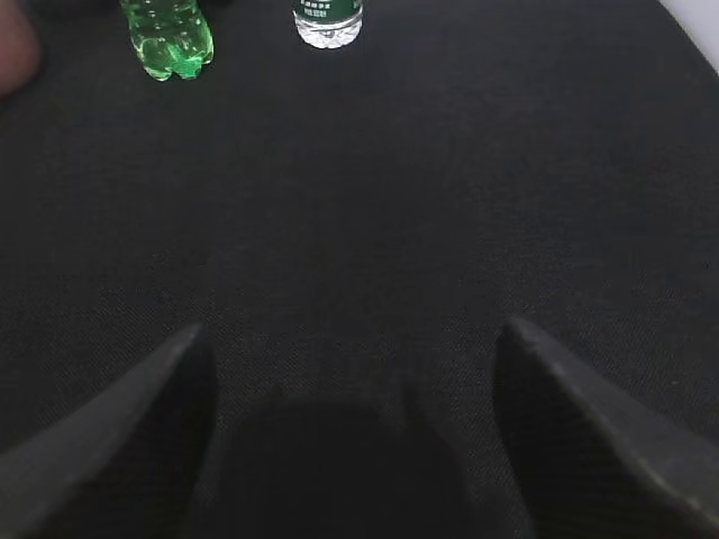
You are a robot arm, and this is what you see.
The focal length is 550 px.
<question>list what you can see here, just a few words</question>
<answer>two bottles, dark surface, gripper fingers</answer>
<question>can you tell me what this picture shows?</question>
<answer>it's a view over a mostly empty dark cloth-like surface, with the lower parts of two bottles at the top edge and blurry dark gripper fingers at the bottom.</answer>
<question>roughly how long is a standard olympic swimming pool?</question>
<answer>an olympic swimming pool is 50 metres long.</answer>
<question>From where this photo was taken, how far away is the sprite at x=166, y=38?</question>
<answer>about 0.383 m</answer>
<question>What distance separates point x=110, y=121 from the camera?</question>
<answer>about 0.392 m</answer>
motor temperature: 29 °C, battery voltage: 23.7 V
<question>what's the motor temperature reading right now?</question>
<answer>29 °C</answer>
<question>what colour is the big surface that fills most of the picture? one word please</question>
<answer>black</answer>
